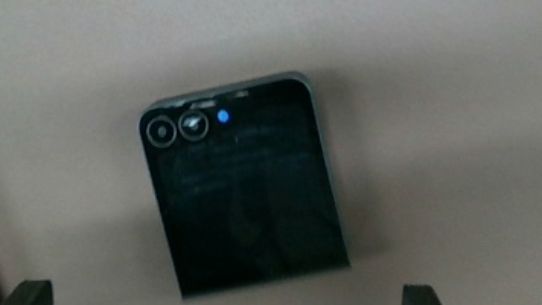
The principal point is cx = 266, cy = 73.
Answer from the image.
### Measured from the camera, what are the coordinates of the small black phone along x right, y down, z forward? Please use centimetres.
(-0.8, 4.6, 23.5)

